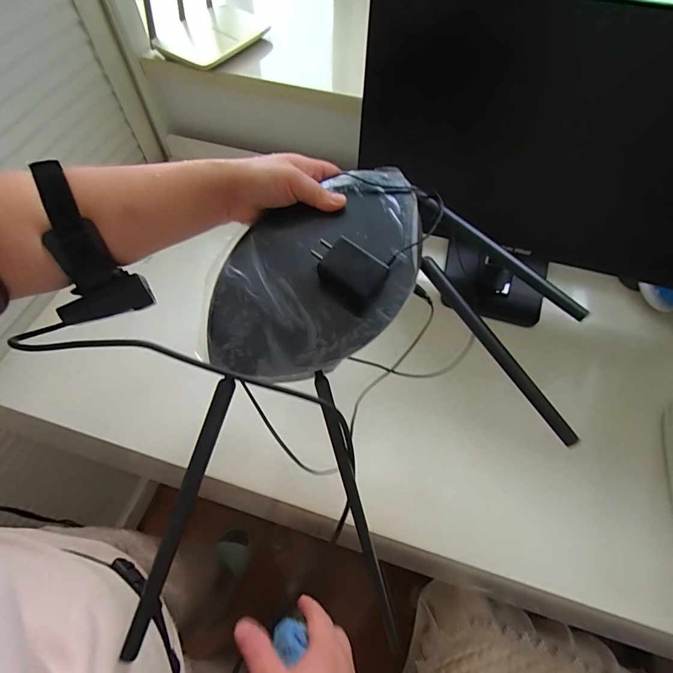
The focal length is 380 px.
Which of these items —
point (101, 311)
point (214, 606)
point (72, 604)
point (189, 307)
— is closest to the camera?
point (72, 604)

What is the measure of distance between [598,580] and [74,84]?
3.402 ft

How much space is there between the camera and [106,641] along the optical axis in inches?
10.15

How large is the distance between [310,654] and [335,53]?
1.616 meters

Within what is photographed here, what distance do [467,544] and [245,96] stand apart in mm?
771

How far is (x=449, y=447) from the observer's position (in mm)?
519

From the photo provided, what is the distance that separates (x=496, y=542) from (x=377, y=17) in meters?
0.607

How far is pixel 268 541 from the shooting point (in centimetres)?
112.4

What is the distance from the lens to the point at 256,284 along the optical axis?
332mm

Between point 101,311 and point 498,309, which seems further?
point 498,309

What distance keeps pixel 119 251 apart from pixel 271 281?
0.129m

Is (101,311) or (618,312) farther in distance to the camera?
(618,312)

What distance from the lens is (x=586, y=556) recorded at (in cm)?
46.3

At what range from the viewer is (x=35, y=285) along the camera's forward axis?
11.51 inches

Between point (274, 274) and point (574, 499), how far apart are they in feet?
1.580

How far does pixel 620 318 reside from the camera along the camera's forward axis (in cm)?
62.7

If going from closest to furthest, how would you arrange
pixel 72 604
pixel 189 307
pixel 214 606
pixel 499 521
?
pixel 72 604
pixel 499 521
pixel 189 307
pixel 214 606

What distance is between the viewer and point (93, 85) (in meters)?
0.666

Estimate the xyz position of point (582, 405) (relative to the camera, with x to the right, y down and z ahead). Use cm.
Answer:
(36.3, 10.2, 56.5)

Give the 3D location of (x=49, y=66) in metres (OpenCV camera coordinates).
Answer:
(-0.442, -0.415, 0.591)

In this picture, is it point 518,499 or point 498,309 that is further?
point 498,309

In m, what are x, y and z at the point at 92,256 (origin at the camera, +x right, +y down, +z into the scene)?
(-0.193, -0.063, 0.303)

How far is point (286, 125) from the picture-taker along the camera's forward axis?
709 millimetres
